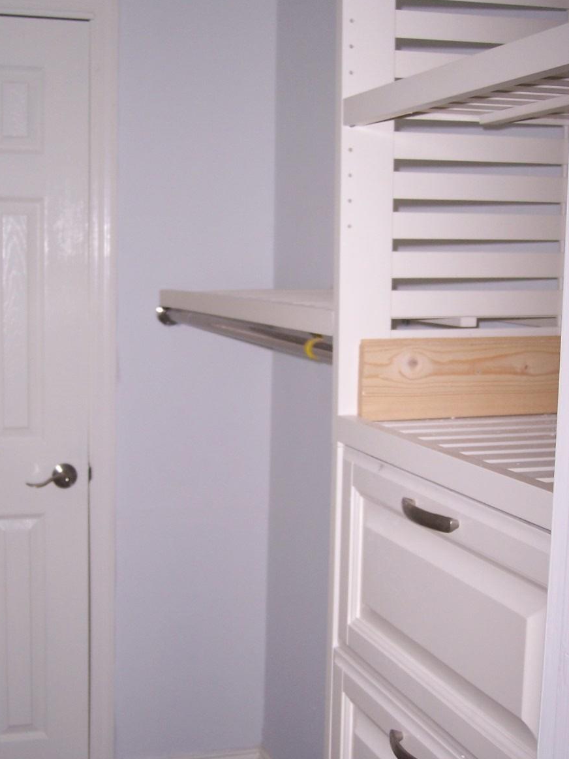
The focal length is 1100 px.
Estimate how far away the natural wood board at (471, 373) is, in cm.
150.9
